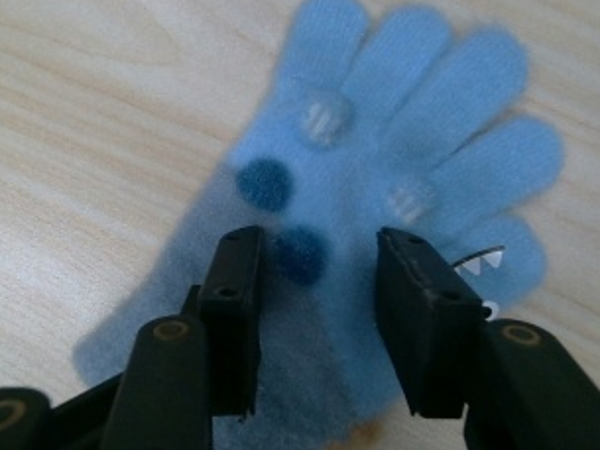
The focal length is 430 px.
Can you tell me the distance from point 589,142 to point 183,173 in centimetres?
10.6

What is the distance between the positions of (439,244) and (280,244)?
0.131ft

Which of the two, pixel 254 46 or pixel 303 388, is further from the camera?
pixel 254 46

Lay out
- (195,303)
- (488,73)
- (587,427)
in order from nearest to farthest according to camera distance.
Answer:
1. (587,427)
2. (195,303)
3. (488,73)

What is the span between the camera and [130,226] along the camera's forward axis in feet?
0.368

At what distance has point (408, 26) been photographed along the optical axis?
0.110 m

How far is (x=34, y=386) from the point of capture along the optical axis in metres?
0.110

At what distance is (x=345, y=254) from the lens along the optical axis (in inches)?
3.85

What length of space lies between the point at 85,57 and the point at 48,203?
41mm

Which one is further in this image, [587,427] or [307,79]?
[307,79]

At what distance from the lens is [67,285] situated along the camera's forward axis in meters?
0.111

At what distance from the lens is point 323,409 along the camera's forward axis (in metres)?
0.091

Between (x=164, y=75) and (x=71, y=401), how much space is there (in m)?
0.085

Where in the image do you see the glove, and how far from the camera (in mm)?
(382, 221), 102 mm

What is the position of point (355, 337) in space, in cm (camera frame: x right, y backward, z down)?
(1.2, -9.2, 2.4)

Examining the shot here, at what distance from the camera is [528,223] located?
0.373 feet

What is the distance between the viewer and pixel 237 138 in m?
0.113

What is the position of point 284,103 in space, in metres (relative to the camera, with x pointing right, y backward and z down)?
(-0.004, -0.111, -0.031)
